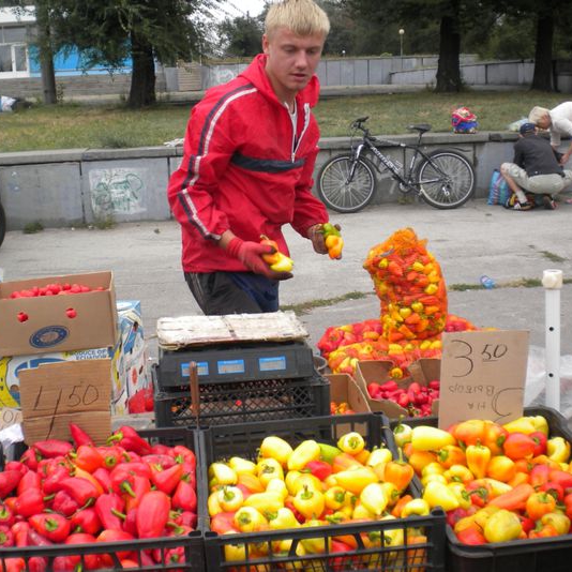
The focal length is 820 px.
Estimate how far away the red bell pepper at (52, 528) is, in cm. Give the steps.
Opposite edges: (33, 515), (68, 536)
Actual size: about 11.8 cm
Size in pixels = sqrt((68 - 33)^2 + (536 - 515)^2) = 41 px
Distance = focal length * actual size / size in pixels = 820 * 11.8 / 41 = 236.0 cm
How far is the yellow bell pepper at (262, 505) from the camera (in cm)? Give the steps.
Opposite edges: (244, 503), (284, 503)
Actual size: about 12.0 cm
Size in pixels = 284 - 244 = 40 px
Distance = focal length * actual size / size in pixels = 820 * 12.0 / 40 = 246.0 cm
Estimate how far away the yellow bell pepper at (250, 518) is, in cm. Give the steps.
Opposite edges: (233, 521), (268, 521)
Actual size: about 9.8 cm
Size in pixels = 268 - 233 = 35 px
Distance = focal length * actual size / size in pixels = 820 * 9.8 / 35 = 229.6 cm
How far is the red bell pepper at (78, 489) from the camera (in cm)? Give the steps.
Opposite edges: (65, 478), (93, 503)
Actual size: about 11.4 cm
Size in pixels = sqrt((93 - 65)^2 + (503 - 478)^2) = 38 px
Distance = focal length * actual size / size in pixels = 820 * 11.4 / 38 = 246.0 cm
